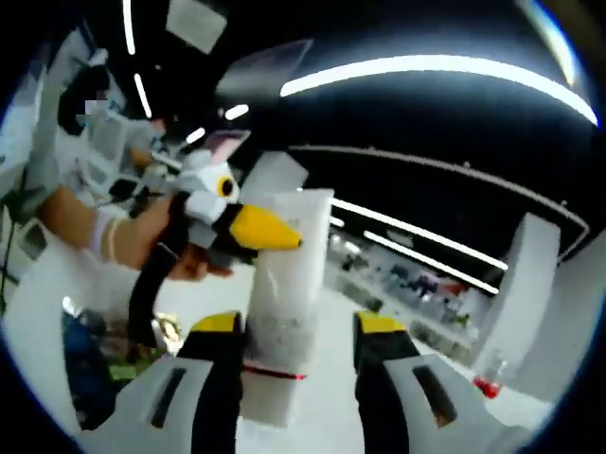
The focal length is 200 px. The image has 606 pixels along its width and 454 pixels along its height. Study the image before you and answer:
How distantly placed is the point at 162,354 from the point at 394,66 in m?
2.052

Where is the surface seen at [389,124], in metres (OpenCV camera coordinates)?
(1.248, -1.440, 2.368)

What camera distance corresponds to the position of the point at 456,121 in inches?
60.15

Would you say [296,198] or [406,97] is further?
[406,97]

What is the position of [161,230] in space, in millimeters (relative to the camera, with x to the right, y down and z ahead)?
(-158, 4, 190)

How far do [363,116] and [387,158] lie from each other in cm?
87.5

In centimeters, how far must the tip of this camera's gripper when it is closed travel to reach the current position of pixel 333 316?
53.9

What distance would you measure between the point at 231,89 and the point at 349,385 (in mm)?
1156

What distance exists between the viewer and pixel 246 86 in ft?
2.311

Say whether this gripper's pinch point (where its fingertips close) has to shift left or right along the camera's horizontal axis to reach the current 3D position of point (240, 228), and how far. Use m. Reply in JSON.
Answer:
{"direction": "left", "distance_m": 0.058}

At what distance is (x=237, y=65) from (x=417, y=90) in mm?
1917

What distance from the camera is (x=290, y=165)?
499.7cm

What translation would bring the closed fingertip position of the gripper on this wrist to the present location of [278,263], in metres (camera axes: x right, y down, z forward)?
(-0.027, -0.028, 0.019)

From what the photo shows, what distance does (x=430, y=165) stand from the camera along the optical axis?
2.360 meters

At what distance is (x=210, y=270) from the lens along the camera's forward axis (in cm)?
20.0

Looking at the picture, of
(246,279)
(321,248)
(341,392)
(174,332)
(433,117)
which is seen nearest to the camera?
(321,248)

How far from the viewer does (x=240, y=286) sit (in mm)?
458

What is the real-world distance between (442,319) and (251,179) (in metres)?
5.320

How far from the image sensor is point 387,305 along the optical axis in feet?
6.944

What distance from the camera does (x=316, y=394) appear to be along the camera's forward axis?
0.195 m

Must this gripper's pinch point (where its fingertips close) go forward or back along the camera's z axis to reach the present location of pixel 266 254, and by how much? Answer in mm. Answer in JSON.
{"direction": "forward", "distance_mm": 25}

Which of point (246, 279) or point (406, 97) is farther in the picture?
point (406, 97)

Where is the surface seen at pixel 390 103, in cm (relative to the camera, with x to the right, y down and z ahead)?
(114.3, -157.0, 202.6)

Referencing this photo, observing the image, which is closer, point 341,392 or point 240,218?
point 240,218

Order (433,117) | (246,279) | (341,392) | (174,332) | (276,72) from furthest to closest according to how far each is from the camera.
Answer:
(433,117)
(276,72)
(246,279)
(341,392)
(174,332)

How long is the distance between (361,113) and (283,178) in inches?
109.97

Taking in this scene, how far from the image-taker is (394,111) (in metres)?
2.095
